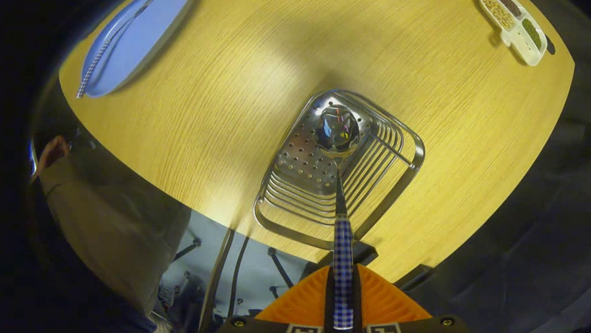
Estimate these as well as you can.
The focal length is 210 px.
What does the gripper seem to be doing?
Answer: It seems to be handling a long item with a checked blue handle at a metal rack on the table.
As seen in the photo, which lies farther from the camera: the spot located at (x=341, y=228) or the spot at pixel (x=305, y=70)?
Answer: spot at pixel (x=305, y=70)
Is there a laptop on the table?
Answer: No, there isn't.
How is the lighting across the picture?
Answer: The tabletop is brightly lit with some glare, while the edges of the picture are dark.
